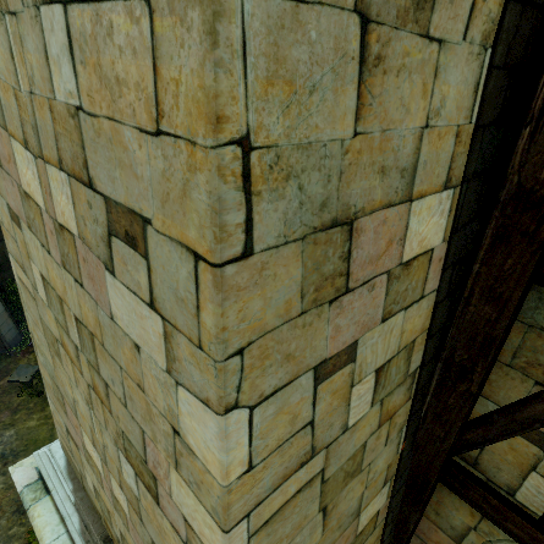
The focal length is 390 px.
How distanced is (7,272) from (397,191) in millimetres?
18457

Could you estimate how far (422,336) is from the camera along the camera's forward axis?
9.39 feet

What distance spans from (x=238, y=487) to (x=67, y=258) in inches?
70.2

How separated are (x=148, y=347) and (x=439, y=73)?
1893 mm

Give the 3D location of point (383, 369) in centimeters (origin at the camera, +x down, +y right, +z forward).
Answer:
(66, 75, 256)

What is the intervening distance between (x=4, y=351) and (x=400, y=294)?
17901 millimetres

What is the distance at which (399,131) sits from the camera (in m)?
1.73

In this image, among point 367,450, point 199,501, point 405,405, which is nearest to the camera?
point 199,501

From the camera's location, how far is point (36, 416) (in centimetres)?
1349

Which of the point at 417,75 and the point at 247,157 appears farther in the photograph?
the point at 417,75

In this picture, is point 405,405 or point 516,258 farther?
point 405,405

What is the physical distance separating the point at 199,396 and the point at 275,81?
4.09 feet

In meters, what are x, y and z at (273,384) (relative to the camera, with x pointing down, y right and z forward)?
(0.51, 0.01, 1.74)

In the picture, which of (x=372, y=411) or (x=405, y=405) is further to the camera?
(x=405, y=405)

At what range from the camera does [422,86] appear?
5.68 ft

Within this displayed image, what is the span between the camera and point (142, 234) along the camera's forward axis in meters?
1.65

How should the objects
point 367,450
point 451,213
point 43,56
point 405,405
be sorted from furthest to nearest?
1. point 405,405
2. point 367,450
3. point 451,213
4. point 43,56

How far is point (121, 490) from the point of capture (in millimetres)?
3565

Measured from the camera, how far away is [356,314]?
2.04 meters

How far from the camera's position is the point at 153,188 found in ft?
4.80

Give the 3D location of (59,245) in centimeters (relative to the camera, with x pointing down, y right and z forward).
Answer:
(-17, -139, 268)

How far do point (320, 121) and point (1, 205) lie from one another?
3587mm

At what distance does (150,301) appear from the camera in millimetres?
1780
